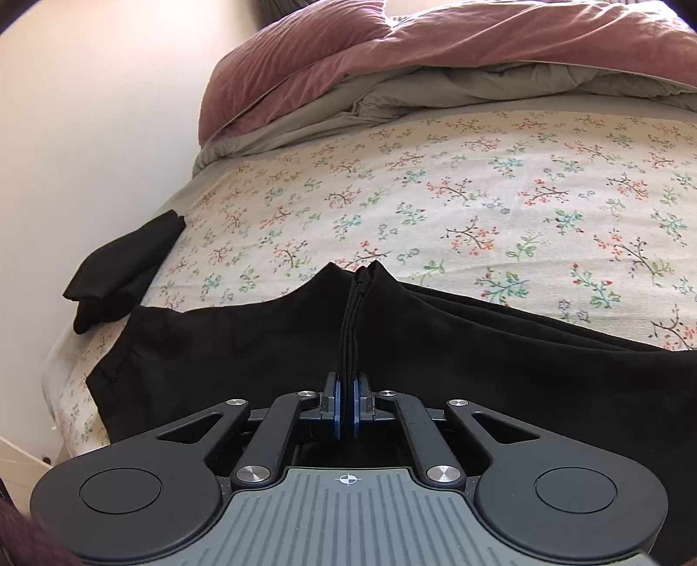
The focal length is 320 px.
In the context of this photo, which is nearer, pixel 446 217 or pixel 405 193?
pixel 446 217

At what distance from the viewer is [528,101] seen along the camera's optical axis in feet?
1.437

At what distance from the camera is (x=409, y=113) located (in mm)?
572

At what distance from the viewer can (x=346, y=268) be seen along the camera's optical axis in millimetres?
333

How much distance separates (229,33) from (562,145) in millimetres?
2124

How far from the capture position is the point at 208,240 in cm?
54.0

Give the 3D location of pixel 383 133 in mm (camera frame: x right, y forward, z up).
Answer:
(60, 535, 303)

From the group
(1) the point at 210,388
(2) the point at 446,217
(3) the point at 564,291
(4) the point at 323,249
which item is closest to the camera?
(3) the point at 564,291

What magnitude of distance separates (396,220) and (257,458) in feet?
1.059

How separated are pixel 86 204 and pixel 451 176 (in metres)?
1.407

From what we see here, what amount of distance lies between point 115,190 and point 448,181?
1410 mm

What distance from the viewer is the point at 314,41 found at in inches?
22.13

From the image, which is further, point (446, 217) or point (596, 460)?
point (446, 217)

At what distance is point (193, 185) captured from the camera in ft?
2.745

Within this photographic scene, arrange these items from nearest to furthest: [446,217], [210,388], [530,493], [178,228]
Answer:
[530,493], [210,388], [446,217], [178,228]

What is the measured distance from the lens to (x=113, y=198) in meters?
1.096

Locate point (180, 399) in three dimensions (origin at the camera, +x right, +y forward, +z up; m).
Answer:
(-0.173, 0.287, -0.102)

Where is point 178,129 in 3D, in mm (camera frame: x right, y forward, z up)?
(-875, 1318, 867)

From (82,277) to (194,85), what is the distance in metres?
1.410

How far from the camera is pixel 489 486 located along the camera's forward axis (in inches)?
1.97

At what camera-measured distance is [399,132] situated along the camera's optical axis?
513 mm

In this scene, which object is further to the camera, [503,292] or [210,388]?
[210,388]

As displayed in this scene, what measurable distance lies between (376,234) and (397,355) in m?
0.203
